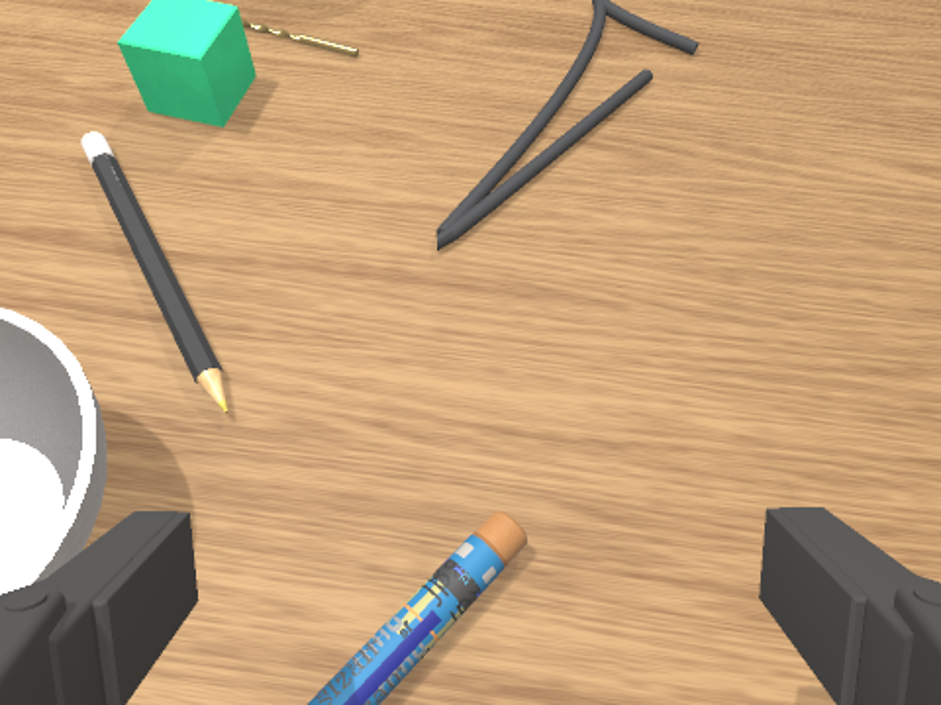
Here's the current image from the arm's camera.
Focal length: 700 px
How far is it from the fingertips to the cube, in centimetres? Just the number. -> 21.2
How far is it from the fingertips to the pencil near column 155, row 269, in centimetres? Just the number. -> 16.0
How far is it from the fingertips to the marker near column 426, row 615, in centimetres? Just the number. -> 5.8
